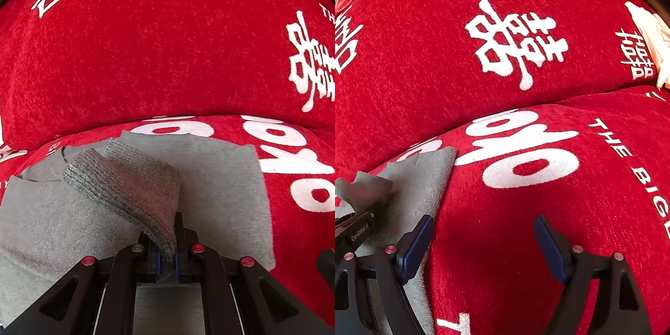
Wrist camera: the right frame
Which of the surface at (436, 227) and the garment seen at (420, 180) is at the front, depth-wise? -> surface at (436, 227)
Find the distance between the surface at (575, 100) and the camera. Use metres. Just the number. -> 0.297
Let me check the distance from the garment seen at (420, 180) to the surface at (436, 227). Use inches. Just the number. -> 3.4
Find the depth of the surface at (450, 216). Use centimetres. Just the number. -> 16.9
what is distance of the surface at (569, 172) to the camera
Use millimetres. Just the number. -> 175
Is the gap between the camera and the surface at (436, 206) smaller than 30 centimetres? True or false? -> true
